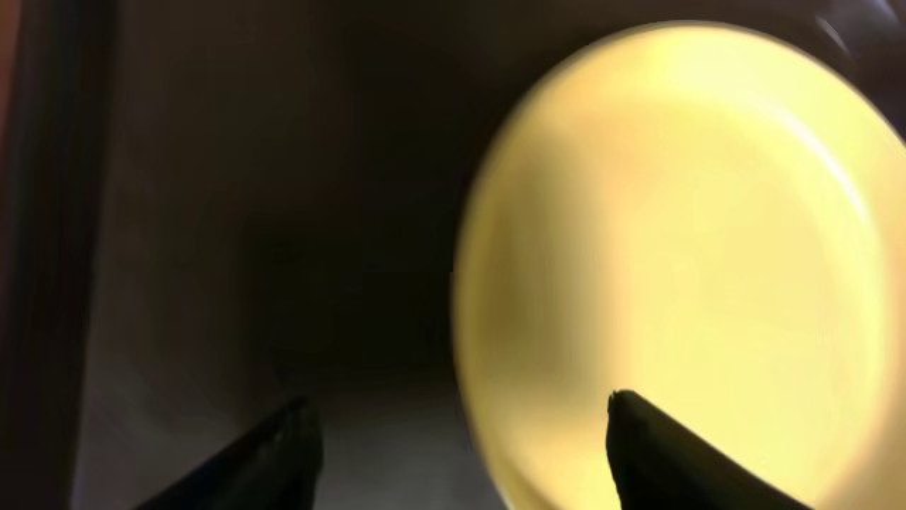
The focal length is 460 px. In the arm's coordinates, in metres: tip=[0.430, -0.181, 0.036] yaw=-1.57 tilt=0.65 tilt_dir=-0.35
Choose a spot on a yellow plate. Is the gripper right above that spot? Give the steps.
Yellow plate: at (681, 261)
Spot straight below the gripper: (420, 393)
Gap right in the picture ≈ 0.085 m
Gap up in the picture ≈ 0.041 m
Picture right, in the arm's axes = (cos(yaw), sin(yaw)) = (cos(-1.57), sin(-1.57)) = (0.001, -1.000)
Picture up, in the arm's axes = (-sin(yaw), cos(yaw)) = (1.000, 0.001)
Move = gap right × picture right + gap up × picture up = 0.085 × (0.001, -1.000) + 0.041 × (1.000, 0.001) = (0.041, -0.085) m
New position = tip + move = (0.430, -0.181) + (0.041, -0.085) = (0.471, -0.266) m
Distance to move = √(0.041² + (-0.085)²) = 0.094 m
Lined up (within 0.02 m)? 0.094 ≥ 0.02, so no
